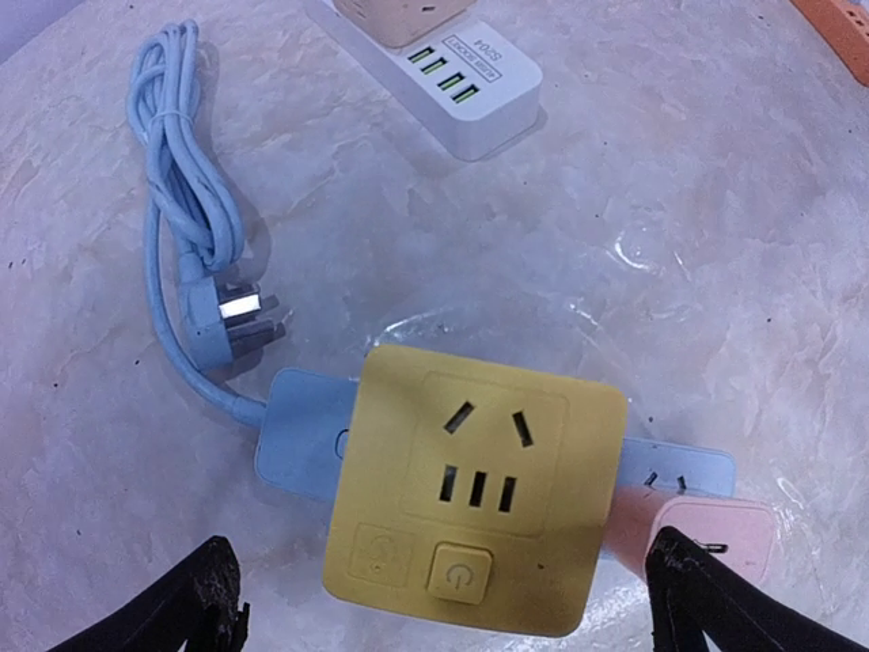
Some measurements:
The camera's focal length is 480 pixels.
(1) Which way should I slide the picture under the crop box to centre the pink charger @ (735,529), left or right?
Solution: Left
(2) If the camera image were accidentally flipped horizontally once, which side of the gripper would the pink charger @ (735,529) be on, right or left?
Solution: Left
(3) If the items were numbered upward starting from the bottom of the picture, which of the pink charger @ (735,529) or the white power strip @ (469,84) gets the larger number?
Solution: The white power strip
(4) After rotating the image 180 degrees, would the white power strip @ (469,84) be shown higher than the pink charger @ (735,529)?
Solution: No
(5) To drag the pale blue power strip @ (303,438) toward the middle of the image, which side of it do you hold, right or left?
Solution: Right
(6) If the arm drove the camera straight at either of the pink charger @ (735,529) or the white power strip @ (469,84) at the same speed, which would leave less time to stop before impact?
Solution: The pink charger
